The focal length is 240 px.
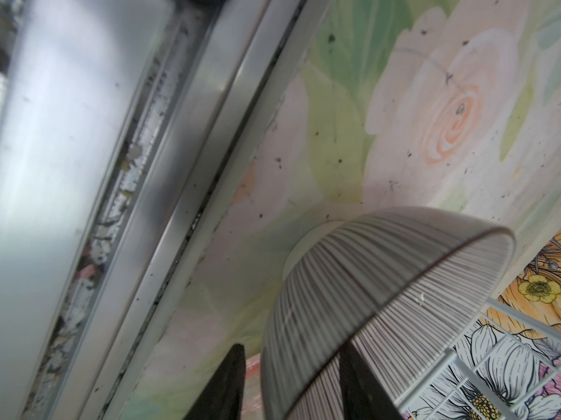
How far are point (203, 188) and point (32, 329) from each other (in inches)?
2.78

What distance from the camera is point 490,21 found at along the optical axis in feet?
0.35

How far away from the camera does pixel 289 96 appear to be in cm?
8.1

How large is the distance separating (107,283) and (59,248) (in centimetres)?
1.9

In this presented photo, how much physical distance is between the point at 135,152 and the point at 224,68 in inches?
1.39

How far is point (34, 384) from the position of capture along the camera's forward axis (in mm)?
89

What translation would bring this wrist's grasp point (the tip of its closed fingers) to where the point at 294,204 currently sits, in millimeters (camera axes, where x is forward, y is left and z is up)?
(12, -2, 57)

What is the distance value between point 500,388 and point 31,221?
2.598ft

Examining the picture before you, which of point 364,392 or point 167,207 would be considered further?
point 167,207

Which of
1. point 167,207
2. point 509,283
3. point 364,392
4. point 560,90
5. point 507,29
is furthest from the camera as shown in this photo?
point 509,283

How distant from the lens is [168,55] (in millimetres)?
67

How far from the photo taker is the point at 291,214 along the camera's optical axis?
105 millimetres

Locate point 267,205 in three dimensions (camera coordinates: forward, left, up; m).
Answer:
(0.097, 0.005, 0.001)

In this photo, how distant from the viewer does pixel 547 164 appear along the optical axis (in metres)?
0.23

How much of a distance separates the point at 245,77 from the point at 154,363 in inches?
4.73

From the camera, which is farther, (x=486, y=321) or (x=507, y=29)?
(x=486, y=321)

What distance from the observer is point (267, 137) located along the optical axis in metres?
0.08

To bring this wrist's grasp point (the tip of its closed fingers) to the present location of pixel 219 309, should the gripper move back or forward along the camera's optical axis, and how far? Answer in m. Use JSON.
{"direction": "forward", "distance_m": 0.020}

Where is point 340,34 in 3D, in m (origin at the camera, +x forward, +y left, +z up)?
(0.079, -0.020, 0.054)

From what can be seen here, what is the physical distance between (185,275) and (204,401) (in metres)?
0.04

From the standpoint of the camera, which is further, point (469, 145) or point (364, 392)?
point (469, 145)

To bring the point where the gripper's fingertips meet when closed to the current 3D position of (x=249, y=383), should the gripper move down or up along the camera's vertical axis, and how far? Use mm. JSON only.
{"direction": "down", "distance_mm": 57}

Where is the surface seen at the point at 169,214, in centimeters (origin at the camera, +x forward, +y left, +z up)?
(8.5, 3.9, -0.2)

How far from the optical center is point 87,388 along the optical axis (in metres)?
0.10

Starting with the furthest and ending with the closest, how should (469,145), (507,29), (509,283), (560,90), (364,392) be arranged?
(509,283) > (560,90) > (469,145) > (507,29) > (364,392)

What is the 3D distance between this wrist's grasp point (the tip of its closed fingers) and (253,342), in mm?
53

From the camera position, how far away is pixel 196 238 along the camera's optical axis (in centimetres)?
9.3
